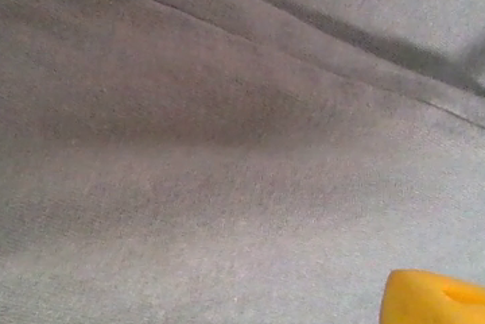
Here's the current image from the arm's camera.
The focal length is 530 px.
The cloth at x=177, y=182 is at a depth of 4.9 inches.
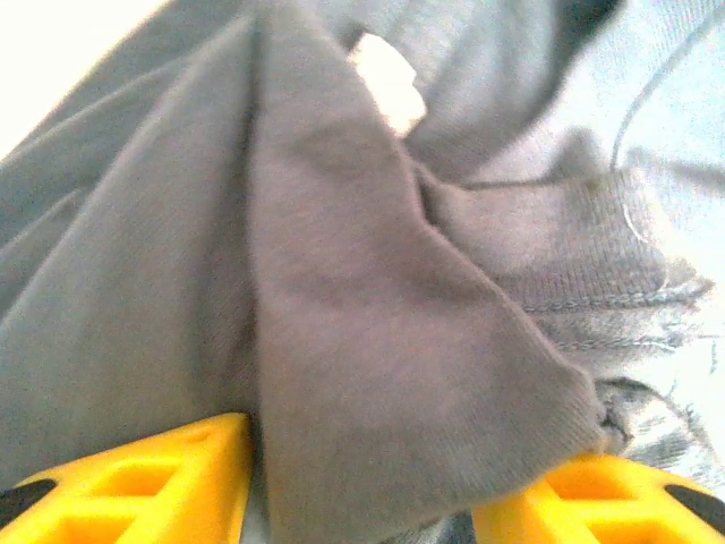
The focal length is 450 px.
The cloth at x=224, y=238 is at a depth of 3.5 inches.
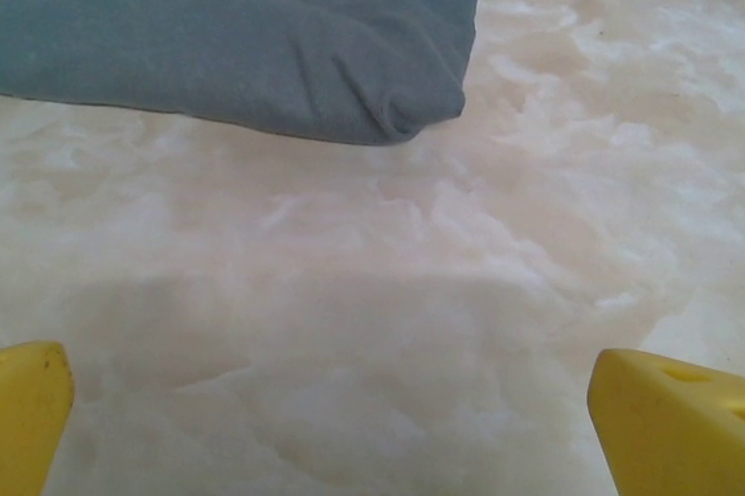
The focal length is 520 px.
The cloth at x=312, y=19 is at a depth of 7.7 inches.
